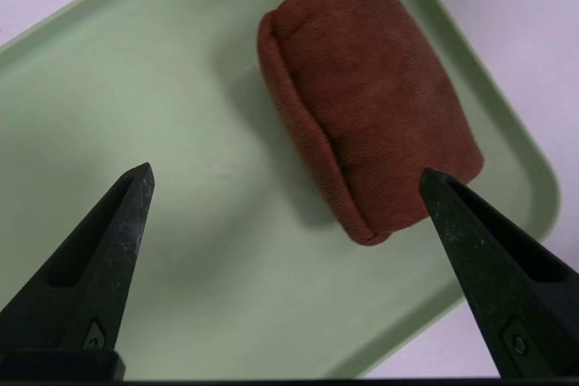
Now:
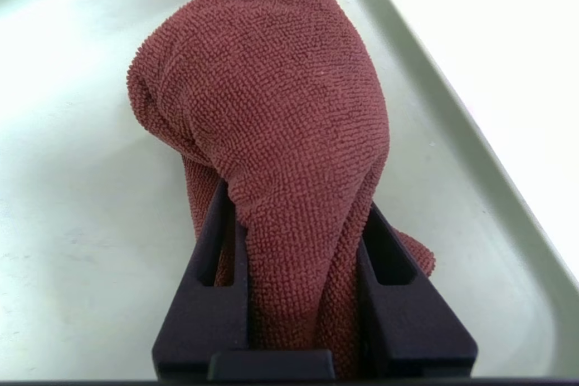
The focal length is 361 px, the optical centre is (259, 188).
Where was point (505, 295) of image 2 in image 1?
[499, 173]
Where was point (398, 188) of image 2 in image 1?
hidden
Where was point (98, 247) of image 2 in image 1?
[225, 167]
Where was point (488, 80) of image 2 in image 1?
[483, 24]
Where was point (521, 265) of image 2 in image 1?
[509, 152]
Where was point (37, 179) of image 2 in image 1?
[172, 123]
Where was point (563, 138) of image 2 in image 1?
[534, 63]
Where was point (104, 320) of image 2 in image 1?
[236, 216]
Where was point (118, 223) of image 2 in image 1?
[236, 149]
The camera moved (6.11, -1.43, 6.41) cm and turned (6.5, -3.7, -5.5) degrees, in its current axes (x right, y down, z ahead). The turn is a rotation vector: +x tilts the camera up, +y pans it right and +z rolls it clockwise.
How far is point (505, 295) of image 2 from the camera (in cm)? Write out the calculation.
Match in image 1: (499, 173)
Lens distortion: small
Without the rotation = (499, 173) rotated by (-6.5, 3.7, 5.5) degrees = (534, 240)
Parallax in y = 240 - 295 = -55 px
Pixels from centre = 240 - 188 = 52 px
Depth = (focal length * move down - pixels from centre * move ahead) / parallax = (361 * (-1.43) - 52 * 6.41) / (-55) = (-516.23 - 333.32) / (-55) = -849.55 / (-55) = 15.4 cm
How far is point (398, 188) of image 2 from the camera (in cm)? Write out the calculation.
Match in image 1: hidden, so can't triangulate
Estimated depth ≈ 15.6 cm
